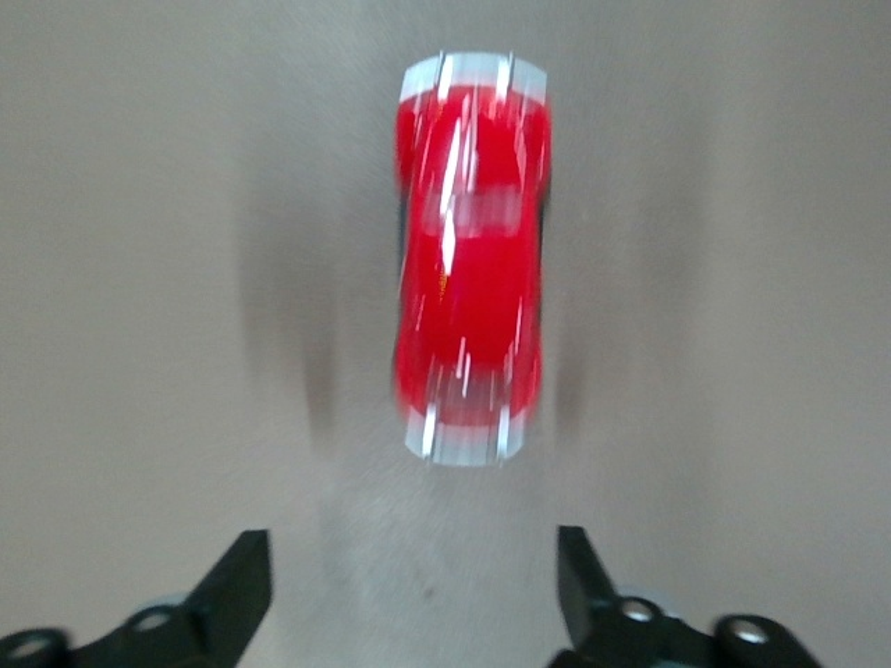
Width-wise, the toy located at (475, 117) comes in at 35 mm.
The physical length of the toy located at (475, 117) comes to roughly 124 mm.
